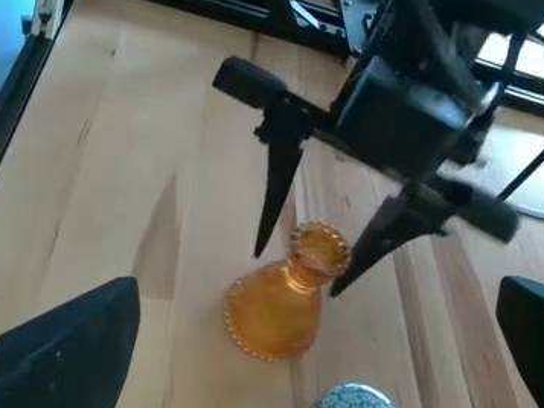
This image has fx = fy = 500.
Input: What distance is the spot at (148, 360) from the camera at?
Output: Estimated at 30.7 centimetres.
Input: Identify whichever of the spot at (401, 334) and the spot at (87, 321) lies farther from the camera.
Output: I think the spot at (401, 334).
Input: From the camera's point of view, how much farther is the spot at (508, 367) than the spot at (264, 139)?
Output: Roughly 12.3 centimetres farther from the camera.
Input: Estimate the camera's range to the spot at (342, 369).
Output: The spot at (342, 369) sits about 34.5 centimetres away.
Input: Say the depth of the spot at (195, 308).
Output: Estimated at 33.8 centimetres.
Input: What distance is there between the spot at (195, 308) and the spot at (148, 360)?
Output: My estimate is 4.8 centimetres.
